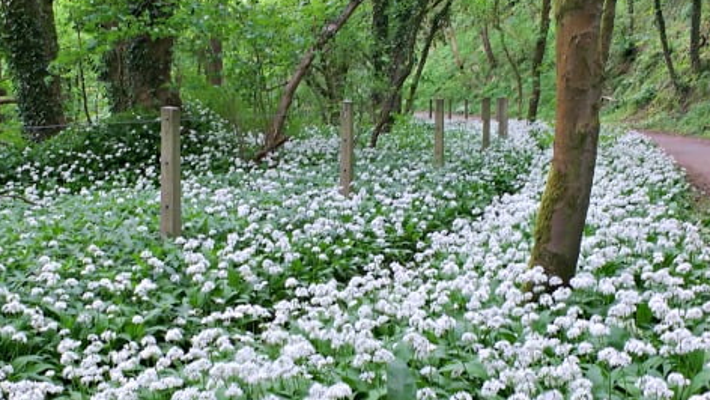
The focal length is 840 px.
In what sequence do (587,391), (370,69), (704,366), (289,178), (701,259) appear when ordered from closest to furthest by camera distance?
1. (587,391)
2. (704,366)
3. (701,259)
4. (289,178)
5. (370,69)

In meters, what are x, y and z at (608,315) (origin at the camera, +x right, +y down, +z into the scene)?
(1.69, 0.77, 5.59)

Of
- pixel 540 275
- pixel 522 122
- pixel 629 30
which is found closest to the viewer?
pixel 540 275

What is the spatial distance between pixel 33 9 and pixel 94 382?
12.8 m

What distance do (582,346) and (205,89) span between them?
11598mm

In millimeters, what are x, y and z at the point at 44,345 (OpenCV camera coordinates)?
(-2292, 1070, 6032)

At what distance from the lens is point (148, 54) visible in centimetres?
1576

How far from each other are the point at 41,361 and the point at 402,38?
12994 mm

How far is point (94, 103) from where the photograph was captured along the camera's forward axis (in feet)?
108

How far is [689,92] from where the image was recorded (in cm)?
2885

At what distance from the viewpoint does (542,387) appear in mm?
4541

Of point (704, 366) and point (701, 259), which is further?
point (701, 259)

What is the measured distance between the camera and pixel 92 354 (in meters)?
5.20

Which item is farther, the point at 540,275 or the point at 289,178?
the point at 289,178

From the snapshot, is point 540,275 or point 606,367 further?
point 540,275

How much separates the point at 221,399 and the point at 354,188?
24.4 feet

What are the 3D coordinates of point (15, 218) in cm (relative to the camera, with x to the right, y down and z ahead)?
(-413, 23, 1006)

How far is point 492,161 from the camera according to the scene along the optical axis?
51.1 ft

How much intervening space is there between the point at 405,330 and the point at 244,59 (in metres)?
10.1

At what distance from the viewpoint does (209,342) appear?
5.71 m

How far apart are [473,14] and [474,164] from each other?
20.9m

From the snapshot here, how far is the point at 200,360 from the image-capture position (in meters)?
4.74

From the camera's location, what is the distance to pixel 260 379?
454 cm
